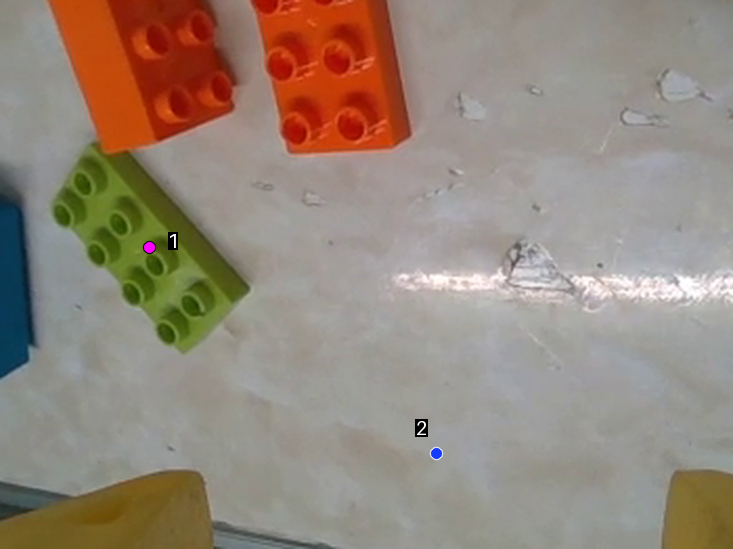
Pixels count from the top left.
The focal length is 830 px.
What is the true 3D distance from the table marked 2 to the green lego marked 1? About 103 millimeters.
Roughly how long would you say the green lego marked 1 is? About 62 millimeters.
